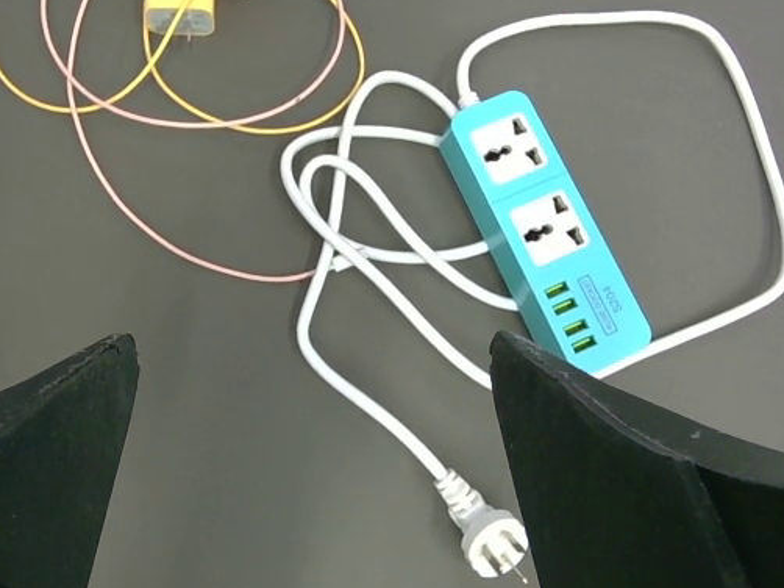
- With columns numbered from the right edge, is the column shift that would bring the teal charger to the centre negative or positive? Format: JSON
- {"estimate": "positive"}
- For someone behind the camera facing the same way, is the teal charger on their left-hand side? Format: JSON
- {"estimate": "no"}
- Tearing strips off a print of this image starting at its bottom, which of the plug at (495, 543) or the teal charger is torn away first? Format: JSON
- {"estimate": "the plug"}
